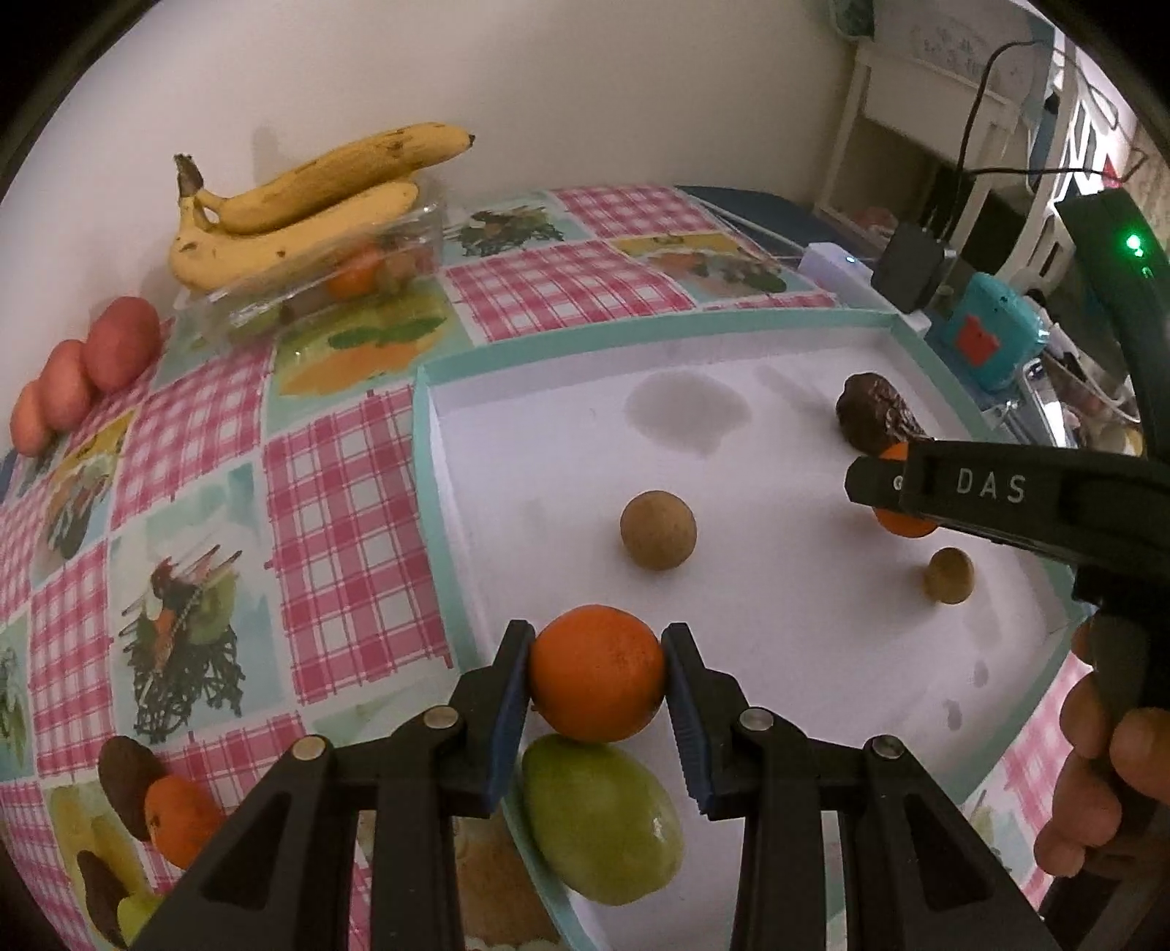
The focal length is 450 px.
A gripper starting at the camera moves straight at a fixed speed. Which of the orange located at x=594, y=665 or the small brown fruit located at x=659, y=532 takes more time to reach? The small brown fruit.
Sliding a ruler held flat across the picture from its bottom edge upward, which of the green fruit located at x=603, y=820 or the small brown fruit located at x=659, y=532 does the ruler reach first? The green fruit.
